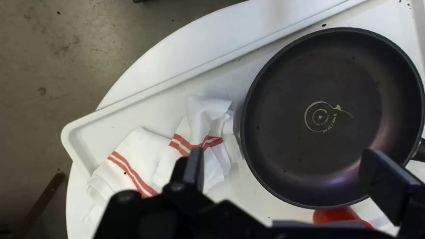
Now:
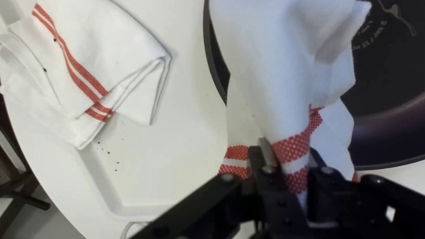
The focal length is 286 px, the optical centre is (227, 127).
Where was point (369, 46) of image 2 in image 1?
[331, 128]
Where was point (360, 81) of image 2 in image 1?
[333, 148]
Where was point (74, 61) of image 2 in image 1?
[142, 183]
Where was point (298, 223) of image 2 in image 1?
on the gripper
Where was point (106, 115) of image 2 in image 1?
hidden
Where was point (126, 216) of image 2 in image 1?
out of view
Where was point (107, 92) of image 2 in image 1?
hidden
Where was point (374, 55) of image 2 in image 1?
[336, 132]
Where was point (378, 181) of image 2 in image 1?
on the gripper
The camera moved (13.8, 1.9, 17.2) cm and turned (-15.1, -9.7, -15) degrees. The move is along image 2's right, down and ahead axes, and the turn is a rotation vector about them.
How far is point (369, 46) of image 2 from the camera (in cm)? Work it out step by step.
Same point in image 1: (331, 128)
Lens distortion: small
Corrected for the turn = (331, 128) rotated by (15.1, 9.7, 15) degrees = (399, 86)
Disparity in y = 86 - 46 = 40 px
Pixels from centre = 86 - 127 = -41 px
Depth = (focal length * move down - pixels from centre * move ahead) / disparity = (286 * 1.9 - (-41) * 17.2) / 40 = (543.4 - (-705.2)) / 40 = 1248.6 / 40 = 31.2 cm
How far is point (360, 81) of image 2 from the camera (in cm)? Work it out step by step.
Same point in image 1: (333, 148)
Lens distortion: small
Corrected for the turn = (333, 148) rotated by (15.1, 9.7, 15) degrees = (392, 107)
Disparity in x = 392 - 360 = 32 px
Pixels from centre = 392 - 227 = 165 px
Depth = (focal length * move right - pixels from centre * move ahead) / disparity = (286 * 13.8 - 165 * 17.2) / 32 = (3946.8 - 2838) / 32 = 1108.8 / 32 = 34.6 cm
